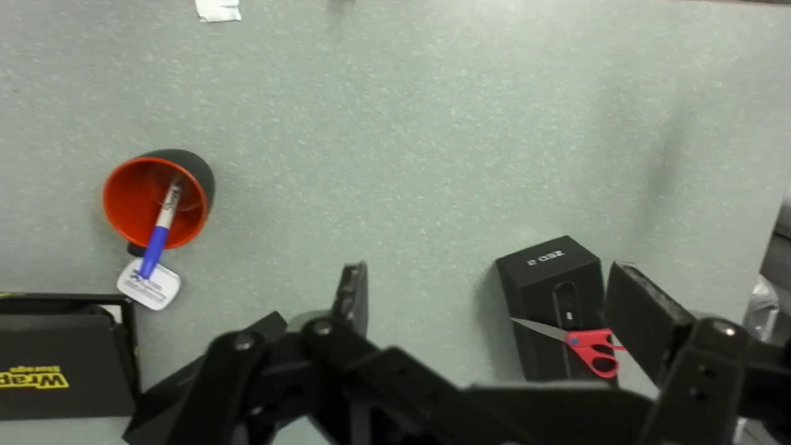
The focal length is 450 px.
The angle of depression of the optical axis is 69°.
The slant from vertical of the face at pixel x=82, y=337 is 78°.
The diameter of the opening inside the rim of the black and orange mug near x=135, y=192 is 0.084 m.
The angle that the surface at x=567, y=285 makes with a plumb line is 88°.
